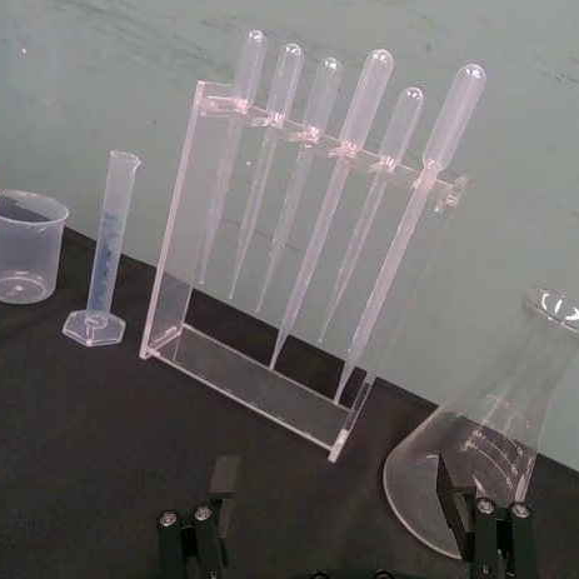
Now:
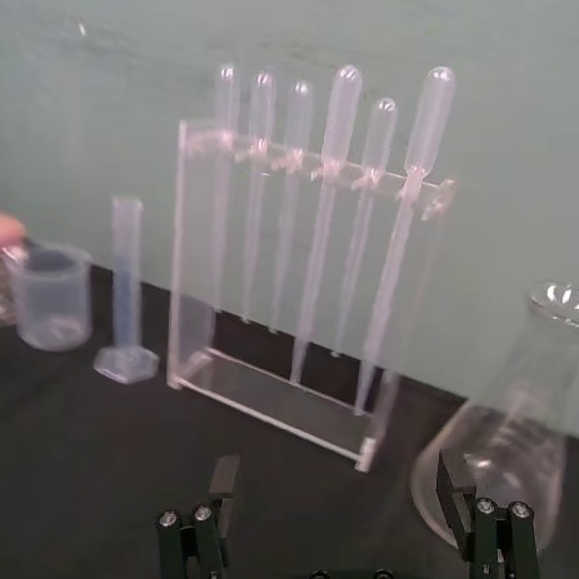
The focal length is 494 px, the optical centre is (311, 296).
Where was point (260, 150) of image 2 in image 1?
[276, 122]
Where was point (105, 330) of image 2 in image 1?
[76, 291]
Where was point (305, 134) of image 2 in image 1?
[326, 112]
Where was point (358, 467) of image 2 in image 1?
[331, 458]
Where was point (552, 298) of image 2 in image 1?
[544, 306]
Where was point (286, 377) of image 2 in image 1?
[263, 360]
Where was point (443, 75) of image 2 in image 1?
[475, 73]
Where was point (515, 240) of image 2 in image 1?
[486, 260]
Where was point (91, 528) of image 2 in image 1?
[49, 492]
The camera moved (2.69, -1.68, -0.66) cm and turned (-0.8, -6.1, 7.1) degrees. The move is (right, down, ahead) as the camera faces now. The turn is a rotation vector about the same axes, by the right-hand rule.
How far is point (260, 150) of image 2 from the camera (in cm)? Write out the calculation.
Match in image 1: (276, 122)
Lens distortion: small
With the camera's turn undone = (276, 122) rotated by (0.8, 6.1, -7.1) degrees = (307, 117)
Parallax in x = 307 − 260 = 47 px
Pixels from centre = 307 − 311 = -4 px
Depth = (focal length × move right − pixels from centre × move ahead) / parallax = (494 × 2.69 − (-4) × (-0.66)) / 47 = (1328.86 − 2.64) / 47 = 1326.22 / 47 = 28.2 cm
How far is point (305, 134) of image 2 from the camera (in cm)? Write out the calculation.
Match in image 1: (326, 112)
Lens distortion: small
With the camera's turn undone = (326, 112) rotated by (0.8, 6.1, -7.1) degrees = (355, 99)
Parallax in x = 355 − 305 = 50 px
Pixels from centre = 355 − 311 = 44 px
Depth = (focal length × move right − pixels from centre × move ahead) / parallax = (494 × 2.69 − 44 × (-0.66)) / 50 = (1328.86 − (-29.04)) / 50 = 1357.9 / 50 = 27.2 cm
